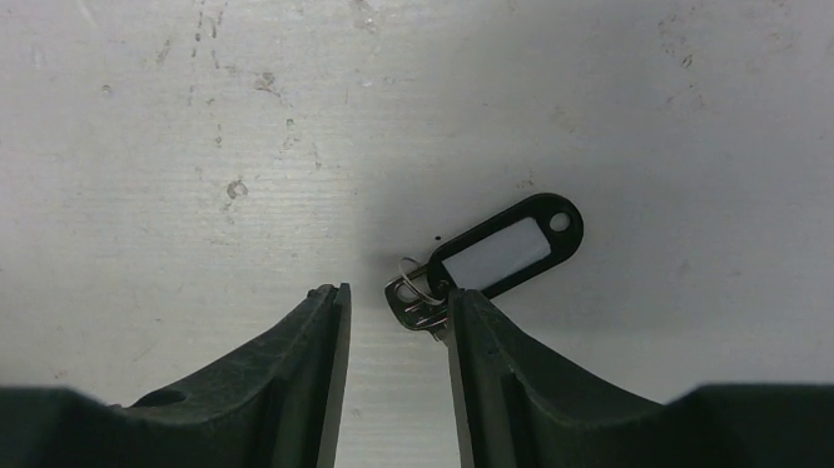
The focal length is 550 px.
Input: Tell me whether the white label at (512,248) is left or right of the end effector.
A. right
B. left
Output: A
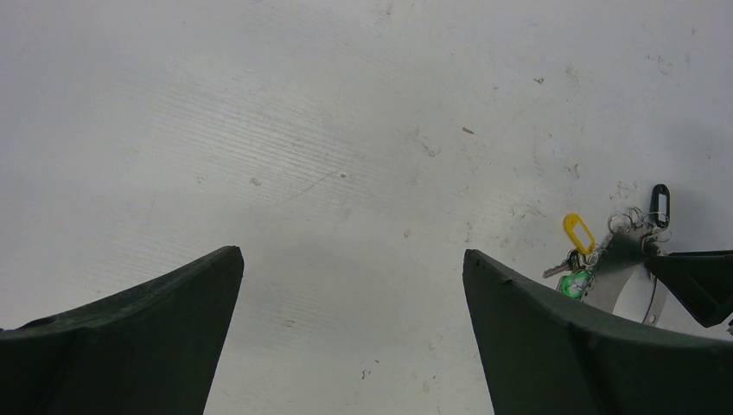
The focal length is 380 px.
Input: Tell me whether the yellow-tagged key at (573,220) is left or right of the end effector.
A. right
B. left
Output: A
